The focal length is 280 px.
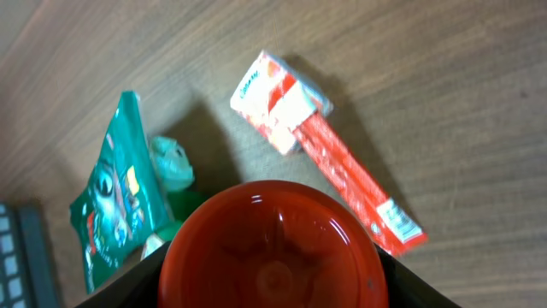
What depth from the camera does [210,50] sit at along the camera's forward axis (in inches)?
11.43

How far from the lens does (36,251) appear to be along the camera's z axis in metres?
0.478

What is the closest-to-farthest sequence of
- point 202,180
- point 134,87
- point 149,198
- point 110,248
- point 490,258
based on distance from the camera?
point 490,258 → point 149,198 → point 202,180 → point 110,248 → point 134,87

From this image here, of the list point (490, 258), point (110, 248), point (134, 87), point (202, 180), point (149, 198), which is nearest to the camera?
point (490, 258)

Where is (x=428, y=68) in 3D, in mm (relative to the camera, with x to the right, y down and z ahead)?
(110, -59, 192)

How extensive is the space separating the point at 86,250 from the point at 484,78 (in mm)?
494

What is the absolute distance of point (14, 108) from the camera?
548 mm

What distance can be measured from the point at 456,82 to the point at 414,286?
0.560ft

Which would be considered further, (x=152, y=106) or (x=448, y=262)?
(x=152, y=106)

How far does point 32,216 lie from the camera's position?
0.493 m

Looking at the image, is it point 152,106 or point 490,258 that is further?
point 152,106

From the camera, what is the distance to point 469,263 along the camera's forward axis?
0.601 ft

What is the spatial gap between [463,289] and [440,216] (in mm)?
50

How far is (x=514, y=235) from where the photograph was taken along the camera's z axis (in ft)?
0.563

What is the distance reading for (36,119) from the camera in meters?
0.501

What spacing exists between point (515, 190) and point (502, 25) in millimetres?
103

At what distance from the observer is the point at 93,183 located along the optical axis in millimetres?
350

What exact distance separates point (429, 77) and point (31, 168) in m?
0.654

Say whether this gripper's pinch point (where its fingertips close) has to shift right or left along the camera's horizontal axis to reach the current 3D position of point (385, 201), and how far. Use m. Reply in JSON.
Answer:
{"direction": "right", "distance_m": 0.080}

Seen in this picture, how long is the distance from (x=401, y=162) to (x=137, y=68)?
327 millimetres

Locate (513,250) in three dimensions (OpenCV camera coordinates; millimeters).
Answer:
(152, 61, 172)

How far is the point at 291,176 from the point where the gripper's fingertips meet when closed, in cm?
15.4

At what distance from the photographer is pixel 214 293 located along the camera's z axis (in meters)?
0.073

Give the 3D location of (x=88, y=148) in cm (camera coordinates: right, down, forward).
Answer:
(-27.5, -0.7, 41.4)

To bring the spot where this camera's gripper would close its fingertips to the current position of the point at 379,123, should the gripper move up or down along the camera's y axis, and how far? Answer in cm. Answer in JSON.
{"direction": "up", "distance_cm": 5.7}

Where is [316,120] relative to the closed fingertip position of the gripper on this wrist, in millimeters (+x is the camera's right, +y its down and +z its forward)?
(33, -58, 104)

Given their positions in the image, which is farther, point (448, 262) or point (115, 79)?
point (115, 79)
